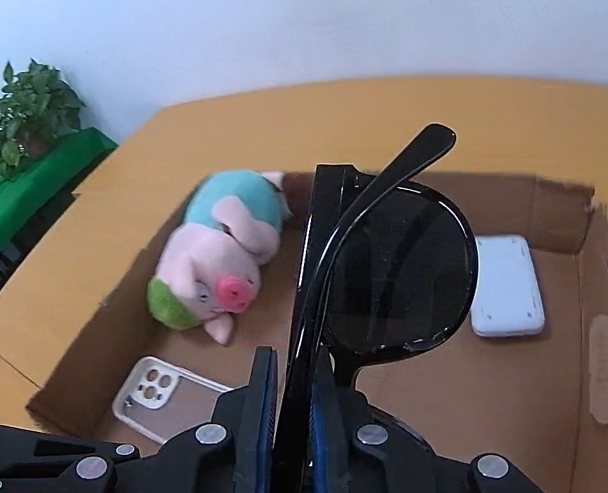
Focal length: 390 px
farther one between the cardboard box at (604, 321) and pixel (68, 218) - Pixel (68, 218)
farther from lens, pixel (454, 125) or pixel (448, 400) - Pixel (454, 125)
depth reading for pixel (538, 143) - 474 mm
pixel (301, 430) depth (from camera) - 99 mm
